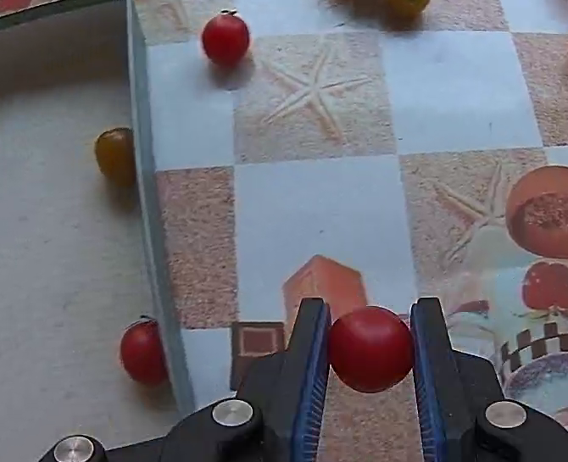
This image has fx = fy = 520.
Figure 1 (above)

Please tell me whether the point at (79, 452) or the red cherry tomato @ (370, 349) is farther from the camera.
My answer is the red cherry tomato @ (370, 349).
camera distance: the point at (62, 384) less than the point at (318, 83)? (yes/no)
yes
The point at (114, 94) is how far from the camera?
Approximately 216mm.
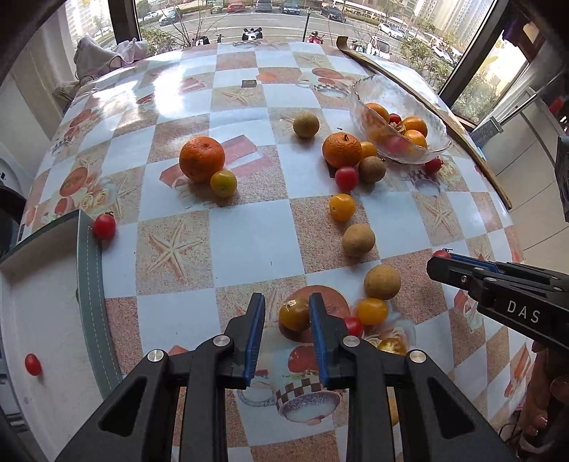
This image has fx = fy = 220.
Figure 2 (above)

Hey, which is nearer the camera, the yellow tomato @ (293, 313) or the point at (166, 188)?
The nearer one is the yellow tomato @ (293, 313).
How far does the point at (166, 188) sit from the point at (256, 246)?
About 98mm, straight-line.
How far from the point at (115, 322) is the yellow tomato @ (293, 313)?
About 141mm apart.
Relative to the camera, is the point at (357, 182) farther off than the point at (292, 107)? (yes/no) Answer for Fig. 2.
no
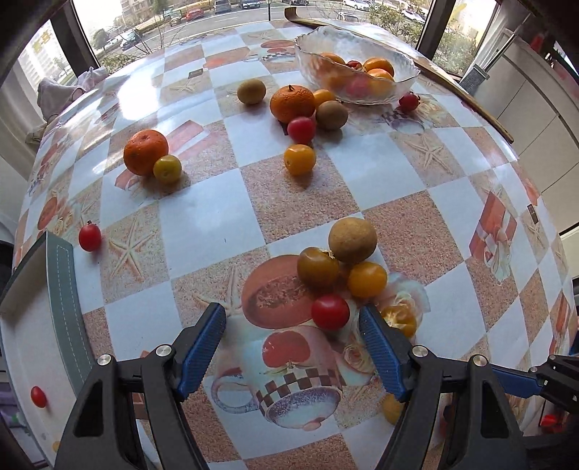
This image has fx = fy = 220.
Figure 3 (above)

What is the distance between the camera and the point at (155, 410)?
Approximately 43mm.
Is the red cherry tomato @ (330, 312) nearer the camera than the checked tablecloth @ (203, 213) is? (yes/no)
yes
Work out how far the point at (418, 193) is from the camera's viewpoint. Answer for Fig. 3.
149mm, roughly.
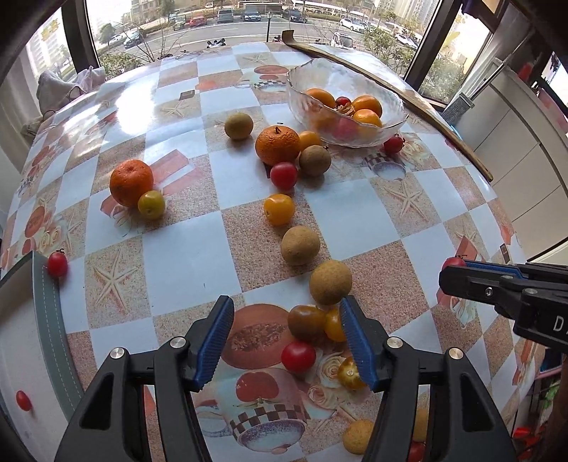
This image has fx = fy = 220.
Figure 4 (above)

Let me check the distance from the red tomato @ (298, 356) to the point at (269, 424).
Estimated: 55mm.
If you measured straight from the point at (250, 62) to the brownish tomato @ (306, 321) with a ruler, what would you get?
373mm or so.
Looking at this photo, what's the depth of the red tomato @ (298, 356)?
Looks like 111mm.
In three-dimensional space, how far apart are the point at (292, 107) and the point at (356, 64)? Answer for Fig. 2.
It comes to 231mm.
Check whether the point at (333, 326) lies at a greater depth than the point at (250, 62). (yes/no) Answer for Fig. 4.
no
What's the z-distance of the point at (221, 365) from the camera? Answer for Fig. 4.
Around 117mm.
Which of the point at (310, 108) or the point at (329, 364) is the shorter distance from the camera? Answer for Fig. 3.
The point at (329, 364) is closer.
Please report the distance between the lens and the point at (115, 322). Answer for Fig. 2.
About 125mm.
